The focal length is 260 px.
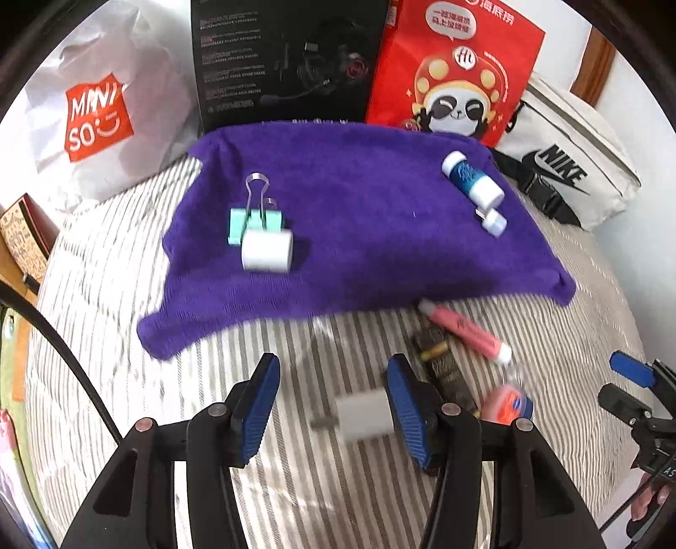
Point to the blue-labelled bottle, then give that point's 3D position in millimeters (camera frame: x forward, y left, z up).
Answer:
(472, 179), at (235, -152, 125)

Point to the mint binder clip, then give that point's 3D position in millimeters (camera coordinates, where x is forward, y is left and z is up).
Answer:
(249, 219), at (184, 64, 56)

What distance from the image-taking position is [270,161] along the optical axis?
0.244 meters

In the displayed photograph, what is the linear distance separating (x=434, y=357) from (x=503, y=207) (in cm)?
21.2

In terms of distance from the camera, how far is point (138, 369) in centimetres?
14.2

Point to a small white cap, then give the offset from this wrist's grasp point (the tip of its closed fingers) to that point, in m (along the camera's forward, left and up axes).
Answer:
(495, 221), offset (0.088, -0.164, 0.107)

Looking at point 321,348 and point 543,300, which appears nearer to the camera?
point 321,348

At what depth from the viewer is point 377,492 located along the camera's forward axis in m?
0.124

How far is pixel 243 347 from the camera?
0.162 meters

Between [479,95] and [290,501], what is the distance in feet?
1.537

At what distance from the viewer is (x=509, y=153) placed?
0.314m

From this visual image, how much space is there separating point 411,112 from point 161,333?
0.351 meters

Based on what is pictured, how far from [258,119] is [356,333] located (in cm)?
27.3

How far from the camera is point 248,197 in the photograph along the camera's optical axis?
0.219 m

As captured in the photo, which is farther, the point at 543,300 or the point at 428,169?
the point at 428,169

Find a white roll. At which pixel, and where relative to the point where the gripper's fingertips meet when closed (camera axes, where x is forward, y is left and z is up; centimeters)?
(267, 250), offset (3.3, 4.3, 6.2)

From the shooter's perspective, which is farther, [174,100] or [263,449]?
[174,100]

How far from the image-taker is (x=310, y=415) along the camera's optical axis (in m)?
0.146

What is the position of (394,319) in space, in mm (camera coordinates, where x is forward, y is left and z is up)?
(183, -44, -19)

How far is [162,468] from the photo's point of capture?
0.053 meters

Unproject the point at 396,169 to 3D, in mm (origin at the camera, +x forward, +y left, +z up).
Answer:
(264, -71, 140)
